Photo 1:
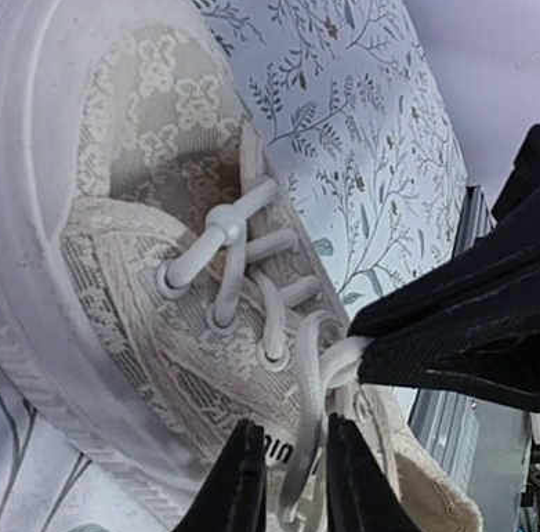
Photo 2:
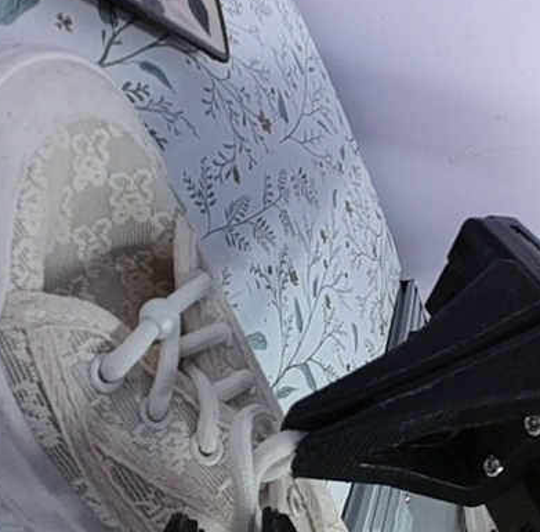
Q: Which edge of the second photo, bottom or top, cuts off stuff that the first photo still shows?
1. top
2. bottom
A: 2. bottom
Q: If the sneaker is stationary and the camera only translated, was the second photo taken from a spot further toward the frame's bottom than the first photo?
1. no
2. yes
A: 1. no
